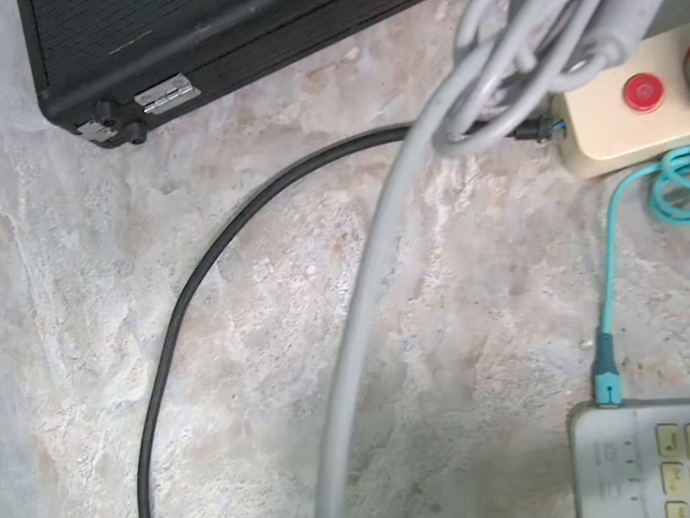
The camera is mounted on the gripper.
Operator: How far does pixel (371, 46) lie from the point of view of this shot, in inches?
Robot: ~11.9 inches
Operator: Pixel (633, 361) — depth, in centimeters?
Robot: ~25.4 centimeters
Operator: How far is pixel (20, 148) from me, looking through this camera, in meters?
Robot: ~0.356 meters
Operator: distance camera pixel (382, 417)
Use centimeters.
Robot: ~27.7 centimeters
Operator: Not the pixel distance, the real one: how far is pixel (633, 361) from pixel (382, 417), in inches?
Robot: ~5.1 inches
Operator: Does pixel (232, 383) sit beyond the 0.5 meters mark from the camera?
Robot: nope
